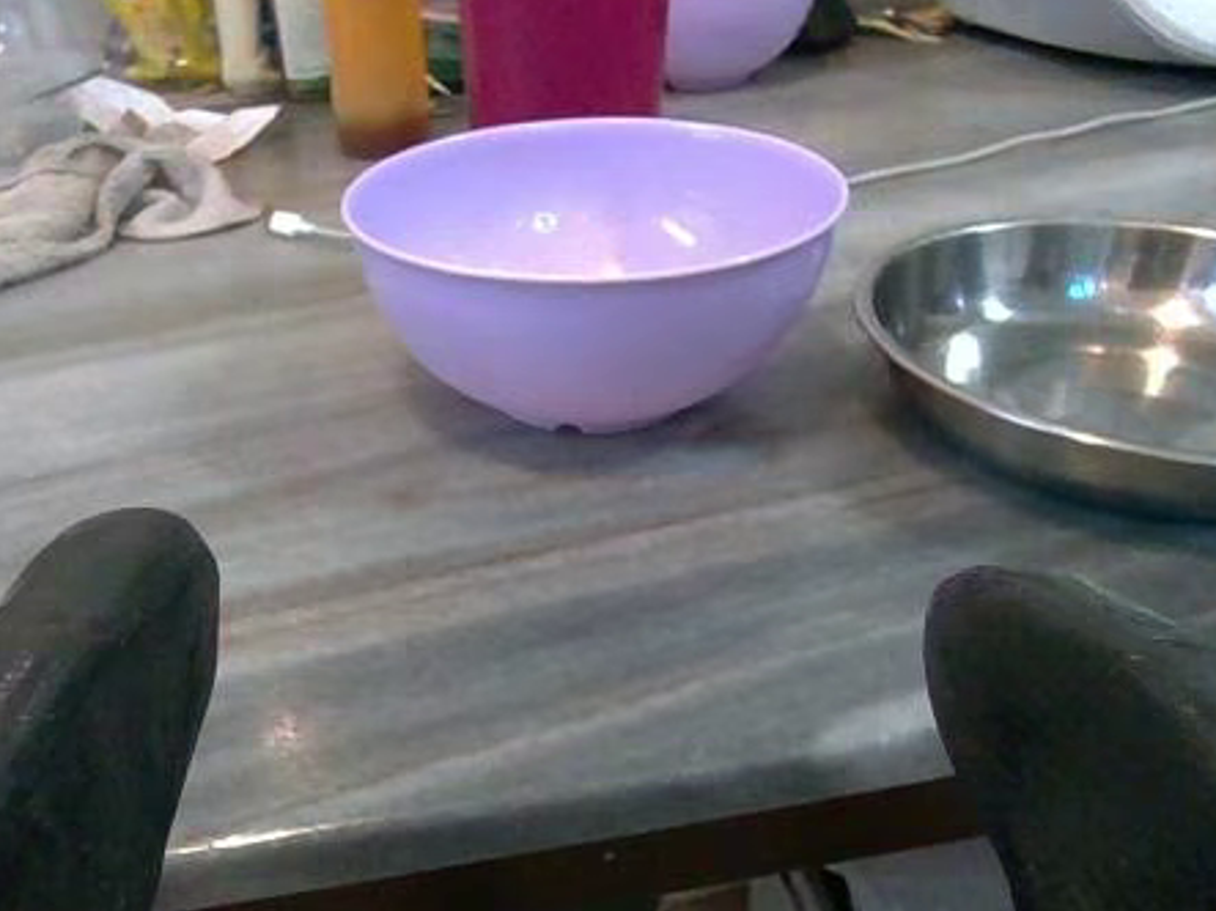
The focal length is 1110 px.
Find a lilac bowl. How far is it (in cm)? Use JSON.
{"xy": [654, 305], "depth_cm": 25.4}
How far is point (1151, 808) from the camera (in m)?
0.070
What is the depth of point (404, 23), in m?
0.520
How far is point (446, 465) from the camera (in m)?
0.303
